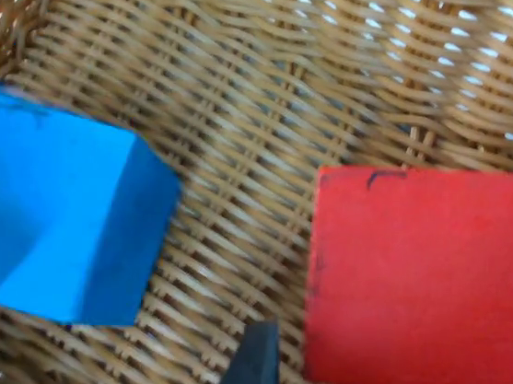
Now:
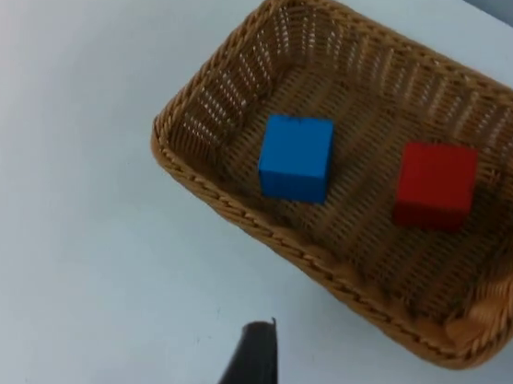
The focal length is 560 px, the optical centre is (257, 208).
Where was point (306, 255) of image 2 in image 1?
out of view
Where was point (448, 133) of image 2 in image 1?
[446, 108]
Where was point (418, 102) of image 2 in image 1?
[360, 37]
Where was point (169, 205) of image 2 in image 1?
out of view
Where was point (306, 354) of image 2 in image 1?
out of view
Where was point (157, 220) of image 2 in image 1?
out of view
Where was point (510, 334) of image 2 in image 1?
out of view
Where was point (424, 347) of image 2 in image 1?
out of view
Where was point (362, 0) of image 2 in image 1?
out of view
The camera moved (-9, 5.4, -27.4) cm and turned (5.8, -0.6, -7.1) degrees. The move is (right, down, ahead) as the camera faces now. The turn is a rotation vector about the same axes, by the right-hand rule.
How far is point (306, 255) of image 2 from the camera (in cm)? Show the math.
Same point in image 1: out of view, so can't triangulate
Depth ≈ 38.0 cm
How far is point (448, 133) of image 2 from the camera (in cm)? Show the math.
Same point in image 1: (446, 108)
Lens distortion: small
With the camera's turn undone = (446, 108) rotated by (-5.8, 0.6, 7.1) degrees = (458, 189)
Disparity in y = 189 - 133 = 56 px
Pixels from centre = 189 - 208 = -19 px
Depth = (focal length * move down - pixels from centre * move ahead) / disparity = (560 * 5.4 - (-19) * (-27.4)) / 56 = (3024 - 520.6) / 56 = 2503.4 / 56 = 44.7 cm
